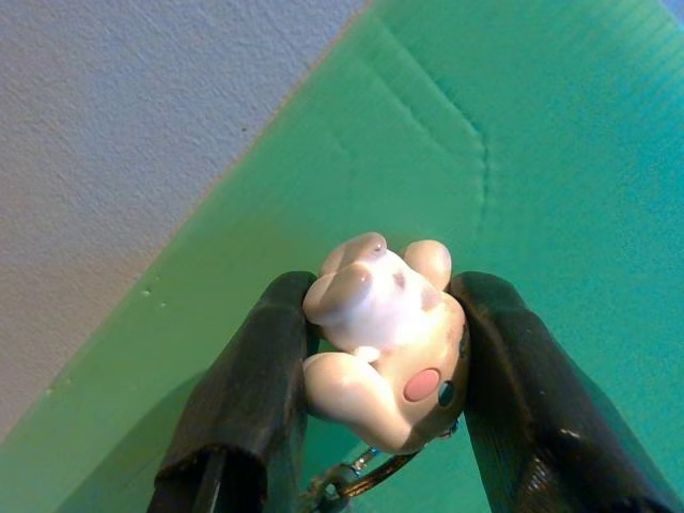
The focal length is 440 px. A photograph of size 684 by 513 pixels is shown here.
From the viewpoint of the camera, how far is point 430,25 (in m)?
0.09

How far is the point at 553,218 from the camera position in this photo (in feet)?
0.32

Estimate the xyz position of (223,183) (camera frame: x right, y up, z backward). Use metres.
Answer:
(-0.030, 0.018, -0.108)

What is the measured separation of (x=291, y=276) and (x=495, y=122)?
0.184ft

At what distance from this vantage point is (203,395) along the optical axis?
6.3 centimetres

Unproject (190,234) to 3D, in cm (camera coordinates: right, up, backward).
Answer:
(-4.0, 0.6, -11.4)

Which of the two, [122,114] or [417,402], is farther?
[122,114]

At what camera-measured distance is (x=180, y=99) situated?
0.11 meters

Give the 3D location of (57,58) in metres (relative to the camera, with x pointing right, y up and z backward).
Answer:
(-0.073, 0.050, -0.110)

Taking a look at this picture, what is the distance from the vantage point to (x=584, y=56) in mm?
87

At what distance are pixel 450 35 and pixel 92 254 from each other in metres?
0.11

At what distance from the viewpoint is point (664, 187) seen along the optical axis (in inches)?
3.63

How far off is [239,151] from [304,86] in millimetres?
22

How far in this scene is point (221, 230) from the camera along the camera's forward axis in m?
0.11

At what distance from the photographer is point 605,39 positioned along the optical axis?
0.280 ft

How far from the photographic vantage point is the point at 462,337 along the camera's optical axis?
0.267 ft

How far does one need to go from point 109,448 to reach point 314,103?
0.12 m

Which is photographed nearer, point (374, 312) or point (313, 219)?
point (374, 312)

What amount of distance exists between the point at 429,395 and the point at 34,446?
0.461 ft

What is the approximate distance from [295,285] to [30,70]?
0.296ft
